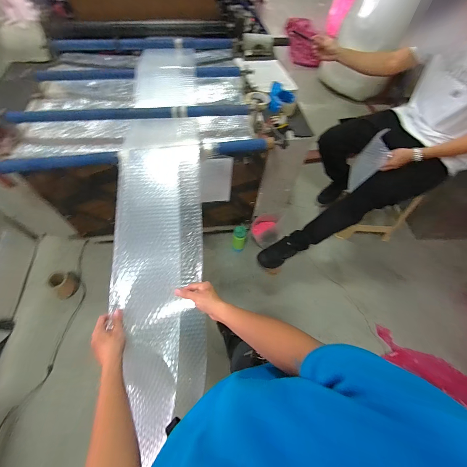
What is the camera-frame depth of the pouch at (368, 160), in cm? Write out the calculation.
Edges: (388, 129), (348, 192)
True size parallel to the image plane ≈ 34.7 cm
Apparent size = √((388 - 348)² + (192 - 129)²) = 75 px
Focal length ≈ 230 px
Depth = focal length × true size / apparent size = 230 × 34.7 / 75 = 106.4 cm
